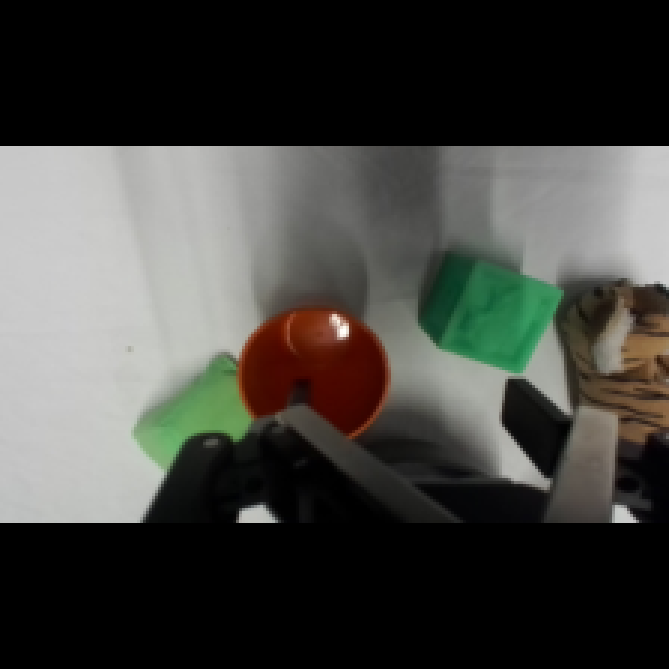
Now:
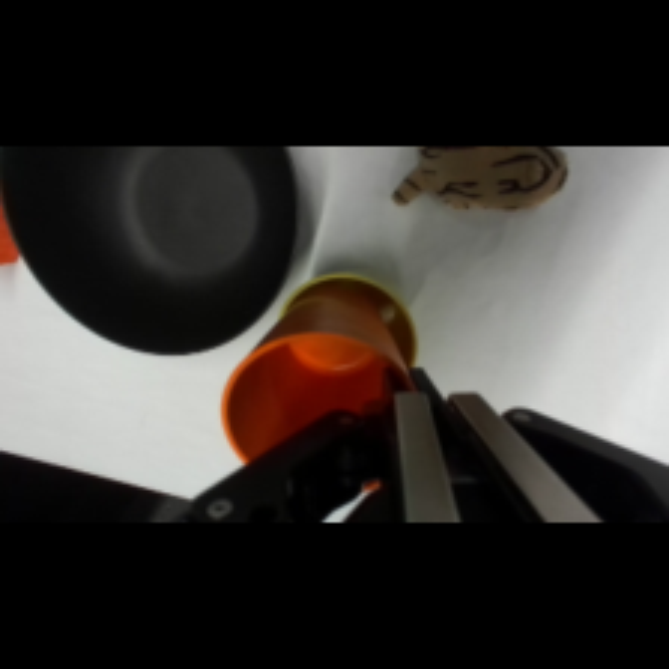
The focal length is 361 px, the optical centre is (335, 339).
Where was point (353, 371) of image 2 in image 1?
out of view
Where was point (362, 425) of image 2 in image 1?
on the gripper
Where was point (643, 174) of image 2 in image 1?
out of view
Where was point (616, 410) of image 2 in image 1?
out of view
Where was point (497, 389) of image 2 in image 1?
out of view
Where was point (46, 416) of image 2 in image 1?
out of view
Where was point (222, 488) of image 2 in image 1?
on the gripper
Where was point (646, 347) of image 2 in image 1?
out of view
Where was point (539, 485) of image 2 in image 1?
on the gripper
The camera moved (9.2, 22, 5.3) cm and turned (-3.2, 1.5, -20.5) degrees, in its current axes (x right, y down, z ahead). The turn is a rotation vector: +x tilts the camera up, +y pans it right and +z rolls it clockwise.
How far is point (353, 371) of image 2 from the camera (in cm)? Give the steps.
In image 1: out of view, so can't triangulate
Depth by eye ~ 21.6 cm
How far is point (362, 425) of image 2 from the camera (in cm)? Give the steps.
In image 1: it moves with the camera, so can't triangulate
Depth by eye ~ 10.9 cm
